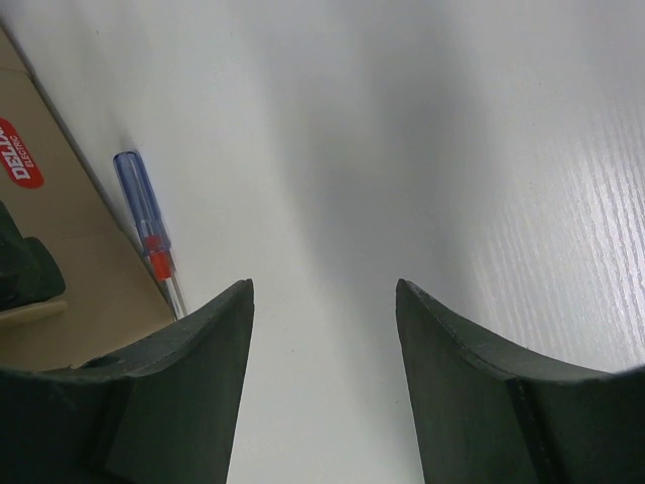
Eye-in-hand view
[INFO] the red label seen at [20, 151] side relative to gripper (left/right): Left
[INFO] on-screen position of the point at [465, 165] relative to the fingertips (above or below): Above
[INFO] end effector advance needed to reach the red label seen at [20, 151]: 8 in
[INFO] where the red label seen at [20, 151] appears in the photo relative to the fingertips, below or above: Above
